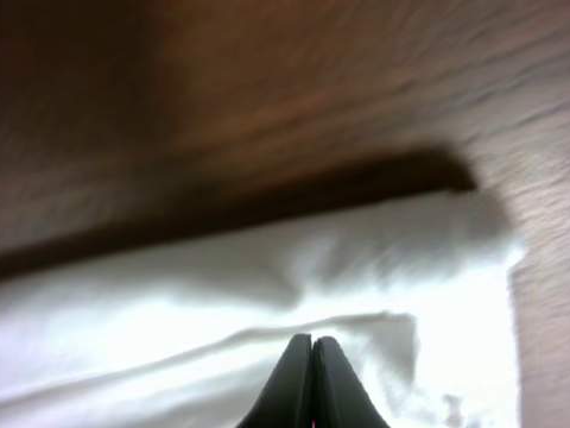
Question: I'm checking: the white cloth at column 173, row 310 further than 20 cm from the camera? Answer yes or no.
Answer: no

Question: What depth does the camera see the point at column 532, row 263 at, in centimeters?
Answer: The camera sees the point at column 532, row 263 at a depth of 11.8 cm.

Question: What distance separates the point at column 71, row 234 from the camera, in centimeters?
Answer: The estimated depth of the point at column 71, row 234 from the camera is 12.2 cm.

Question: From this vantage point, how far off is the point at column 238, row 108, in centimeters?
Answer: The point at column 238, row 108 has a depth from the camera of 10.0 cm.

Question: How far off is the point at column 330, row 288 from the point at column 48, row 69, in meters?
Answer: A string stretched from the point at column 48, row 69 to the point at column 330, row 288 would measure 0.096 m.

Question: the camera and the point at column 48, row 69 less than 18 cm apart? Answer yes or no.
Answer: yes

